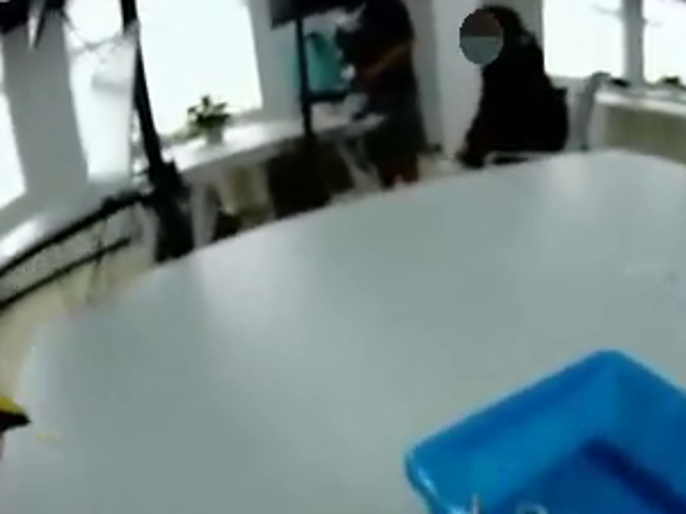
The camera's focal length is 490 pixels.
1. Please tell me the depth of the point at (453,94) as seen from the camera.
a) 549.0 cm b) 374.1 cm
b
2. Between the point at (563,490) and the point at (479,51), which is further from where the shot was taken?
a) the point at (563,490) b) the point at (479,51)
b
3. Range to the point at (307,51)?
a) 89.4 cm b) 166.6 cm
b
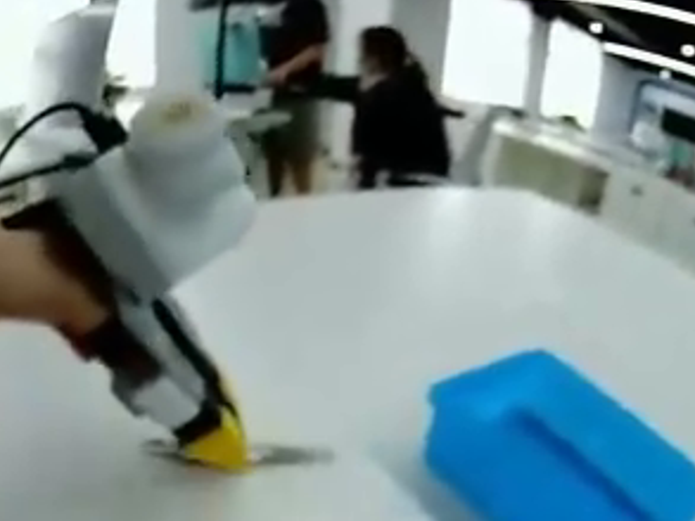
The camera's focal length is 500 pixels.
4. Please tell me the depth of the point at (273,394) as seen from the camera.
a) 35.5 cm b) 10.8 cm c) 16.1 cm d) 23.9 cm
a
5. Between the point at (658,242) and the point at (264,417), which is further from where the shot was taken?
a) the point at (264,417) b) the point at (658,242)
b
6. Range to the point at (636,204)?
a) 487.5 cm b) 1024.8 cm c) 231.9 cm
c
